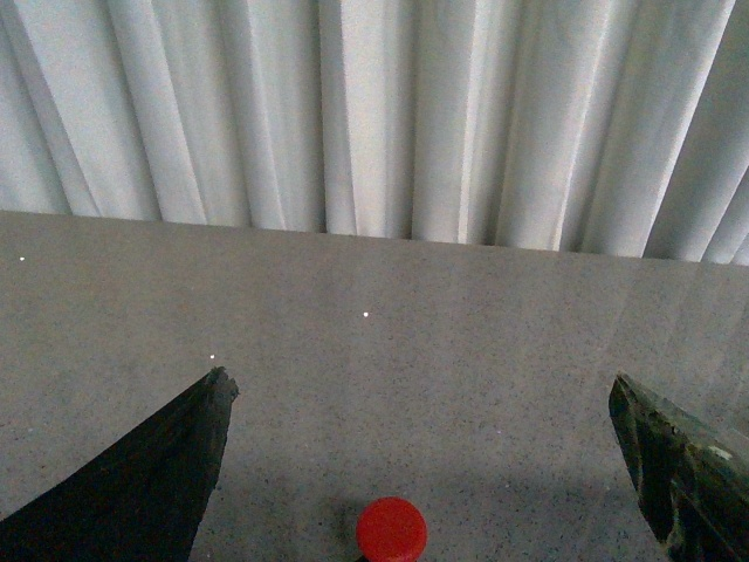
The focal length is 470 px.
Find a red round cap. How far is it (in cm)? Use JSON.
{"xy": [391, 529], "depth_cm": 24.4}
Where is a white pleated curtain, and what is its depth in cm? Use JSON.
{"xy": [375, 117], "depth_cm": 62.1}
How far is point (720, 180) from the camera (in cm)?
60.2
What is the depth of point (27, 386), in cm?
44.0
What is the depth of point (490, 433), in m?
0.392
